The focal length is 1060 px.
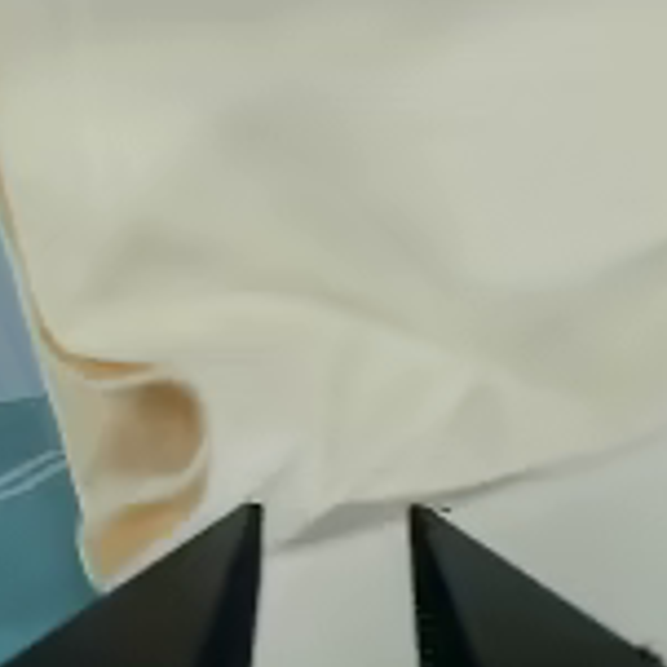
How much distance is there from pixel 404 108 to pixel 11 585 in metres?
0.138

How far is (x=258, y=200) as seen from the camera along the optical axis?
0.751ft

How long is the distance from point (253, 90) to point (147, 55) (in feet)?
0.075

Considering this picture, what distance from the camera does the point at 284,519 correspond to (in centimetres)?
26.0

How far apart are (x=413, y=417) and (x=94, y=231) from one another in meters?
0.094

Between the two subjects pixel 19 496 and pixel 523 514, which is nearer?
pixel 19 496

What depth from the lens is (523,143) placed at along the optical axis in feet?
0.816

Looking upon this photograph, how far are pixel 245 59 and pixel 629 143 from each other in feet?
0.331

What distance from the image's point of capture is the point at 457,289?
258 mm

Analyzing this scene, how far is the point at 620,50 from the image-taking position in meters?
0.249

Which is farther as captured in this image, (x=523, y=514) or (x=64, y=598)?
(x=523, y=514)

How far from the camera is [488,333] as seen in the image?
26.7 cm

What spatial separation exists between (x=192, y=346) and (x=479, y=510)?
10.0 cm

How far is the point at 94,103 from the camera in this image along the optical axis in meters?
0.207

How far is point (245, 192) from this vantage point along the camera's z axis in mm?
227

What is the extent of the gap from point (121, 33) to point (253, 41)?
0.026 meters

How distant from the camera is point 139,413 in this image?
0.766 feet

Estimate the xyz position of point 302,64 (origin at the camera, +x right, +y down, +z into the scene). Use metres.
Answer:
(-0.006, -0.055, 0.220)

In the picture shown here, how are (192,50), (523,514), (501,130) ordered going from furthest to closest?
(523,514) > (501,130) > (192,50)

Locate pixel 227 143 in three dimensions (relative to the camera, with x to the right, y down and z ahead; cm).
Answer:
(-2.2, -3.9, 22.1)

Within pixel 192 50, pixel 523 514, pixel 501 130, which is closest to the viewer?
pixel 192 50

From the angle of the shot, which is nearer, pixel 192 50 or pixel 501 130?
pixel 192 50

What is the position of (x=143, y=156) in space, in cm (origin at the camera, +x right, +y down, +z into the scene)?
(-3.8, -3.5, 21.4)
